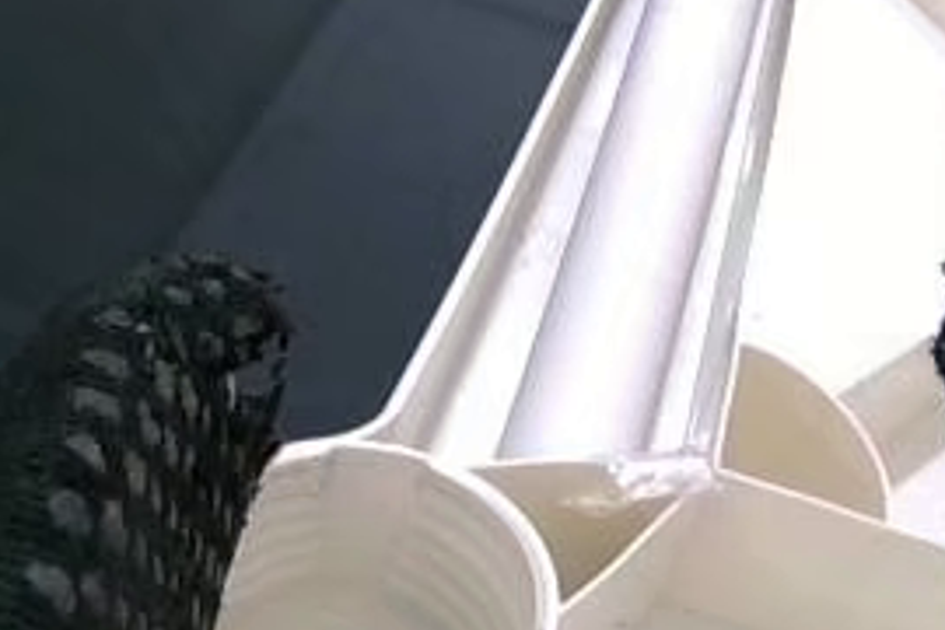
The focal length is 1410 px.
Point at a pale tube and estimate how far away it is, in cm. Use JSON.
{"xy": [593, 390], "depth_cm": 23.9}
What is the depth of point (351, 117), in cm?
35.7
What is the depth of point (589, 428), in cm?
23.2
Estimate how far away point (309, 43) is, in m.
0.38
